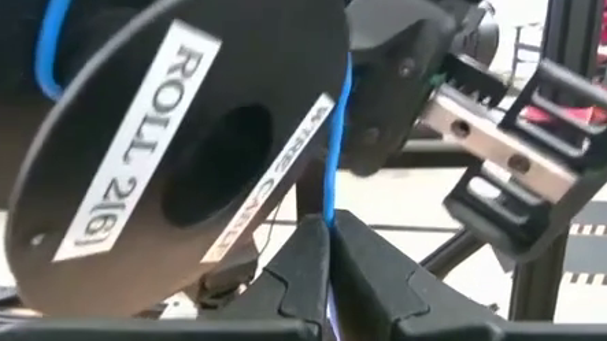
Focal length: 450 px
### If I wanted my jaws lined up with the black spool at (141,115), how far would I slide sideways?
left: 29 mm

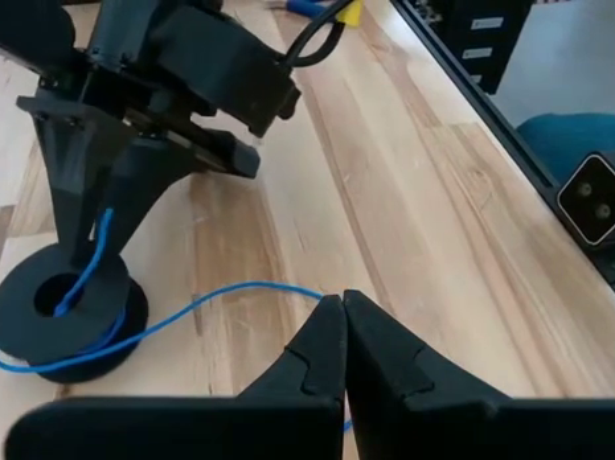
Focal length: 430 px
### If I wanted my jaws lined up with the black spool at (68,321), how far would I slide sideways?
left: 126 mm

